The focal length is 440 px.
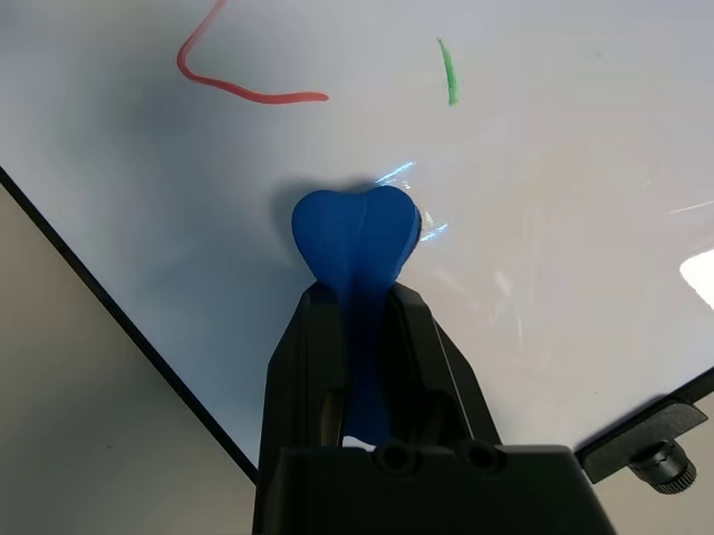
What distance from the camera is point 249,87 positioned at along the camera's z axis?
0.484 ft

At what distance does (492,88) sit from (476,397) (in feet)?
0.328

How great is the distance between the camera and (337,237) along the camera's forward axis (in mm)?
127

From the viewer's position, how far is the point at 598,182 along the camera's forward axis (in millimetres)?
143

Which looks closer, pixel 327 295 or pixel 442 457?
pixel 442 457

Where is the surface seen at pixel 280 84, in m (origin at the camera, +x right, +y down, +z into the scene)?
(-0.024, -0.061, 0.146)

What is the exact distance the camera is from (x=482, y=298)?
15.5 cm

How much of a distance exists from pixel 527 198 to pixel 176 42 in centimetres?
12.9

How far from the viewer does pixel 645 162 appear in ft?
0.461

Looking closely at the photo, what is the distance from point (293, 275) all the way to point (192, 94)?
72 mm

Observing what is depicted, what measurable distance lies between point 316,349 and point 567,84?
11.6cm

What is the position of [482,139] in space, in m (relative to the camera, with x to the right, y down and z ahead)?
(0.043, -0.042, 0.143)

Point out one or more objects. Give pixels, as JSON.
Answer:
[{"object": "small black knob", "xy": [659, 463]}]

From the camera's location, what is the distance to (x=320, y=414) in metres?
0.079

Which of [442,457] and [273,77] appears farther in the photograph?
[273,77]

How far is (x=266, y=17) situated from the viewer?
0.466ft

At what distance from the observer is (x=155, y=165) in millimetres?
157
